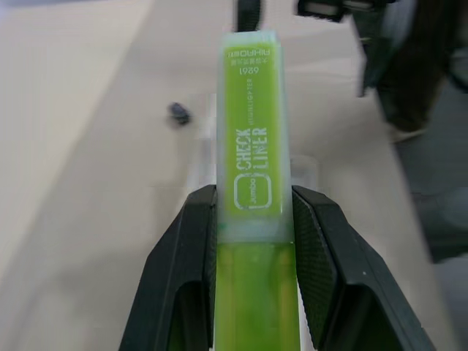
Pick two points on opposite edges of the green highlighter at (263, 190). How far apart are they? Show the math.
Real size ≈ 2.3 cm
Edges: (217, 190), (291, 190)
Size in pixels = 291 − 217 = 74 px
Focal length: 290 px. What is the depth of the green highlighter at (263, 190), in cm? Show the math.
Distance from the camera = focal length × real size / size in pixels = 290 × 2.3 / 74 = 9.0 cm
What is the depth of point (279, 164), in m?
0.09
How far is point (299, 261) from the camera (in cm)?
8.1
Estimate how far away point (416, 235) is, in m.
0.26
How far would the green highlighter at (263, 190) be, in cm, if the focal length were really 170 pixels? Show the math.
Distance from the camera = focal length × real size / size in pixels = 170 × 2.3 / 74 = 5.3 cm
